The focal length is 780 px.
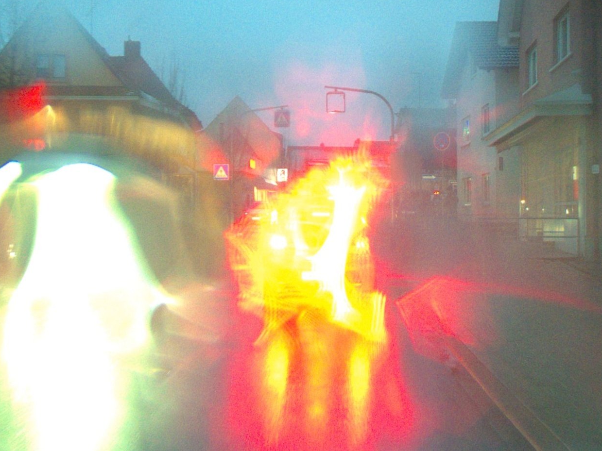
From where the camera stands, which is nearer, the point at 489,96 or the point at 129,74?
the point at 489,96

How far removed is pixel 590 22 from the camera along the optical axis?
60.7 ft

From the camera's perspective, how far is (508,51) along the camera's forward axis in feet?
105

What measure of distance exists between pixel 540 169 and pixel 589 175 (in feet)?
18.1

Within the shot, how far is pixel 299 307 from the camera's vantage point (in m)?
11.1

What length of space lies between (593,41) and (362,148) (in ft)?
49.5

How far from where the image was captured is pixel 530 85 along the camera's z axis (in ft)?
85.0

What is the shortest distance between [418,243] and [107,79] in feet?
73.2

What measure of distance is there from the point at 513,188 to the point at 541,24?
892 centimetres

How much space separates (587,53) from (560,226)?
200 inches

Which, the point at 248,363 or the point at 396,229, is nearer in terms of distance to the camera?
the point at 248,363

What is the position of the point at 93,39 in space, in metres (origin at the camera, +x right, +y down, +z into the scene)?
(-12.02, -10.29, 45.01)

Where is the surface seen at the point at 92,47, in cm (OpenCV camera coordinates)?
(-1218, -987, 4532)

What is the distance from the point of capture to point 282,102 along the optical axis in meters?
39.2

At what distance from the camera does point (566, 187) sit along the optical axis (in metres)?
21.5

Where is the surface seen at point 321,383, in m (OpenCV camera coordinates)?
(0.29, 2.13, 11.11)

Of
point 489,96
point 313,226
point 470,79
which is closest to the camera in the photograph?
point 313,226

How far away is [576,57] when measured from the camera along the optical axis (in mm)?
19280

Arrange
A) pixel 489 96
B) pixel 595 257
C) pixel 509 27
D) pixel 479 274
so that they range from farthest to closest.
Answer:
pixel 489 96 > pixel 509 27 > pixel 595 257 > pixel 479 274

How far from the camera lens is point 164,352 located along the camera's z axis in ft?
26.1

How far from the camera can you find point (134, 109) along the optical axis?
151 feet

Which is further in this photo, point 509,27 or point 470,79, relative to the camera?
point 470,79

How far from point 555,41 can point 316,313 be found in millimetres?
14008
